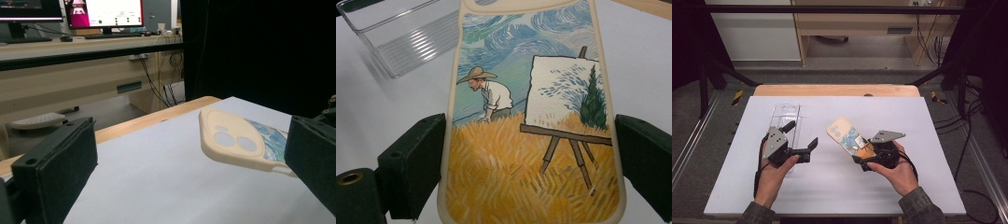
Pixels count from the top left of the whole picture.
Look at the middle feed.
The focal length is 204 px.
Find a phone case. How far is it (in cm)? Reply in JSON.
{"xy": [533, 140], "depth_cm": 8.3}
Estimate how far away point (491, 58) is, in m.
0.096
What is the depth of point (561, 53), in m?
0.095
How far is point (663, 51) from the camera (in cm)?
27.1
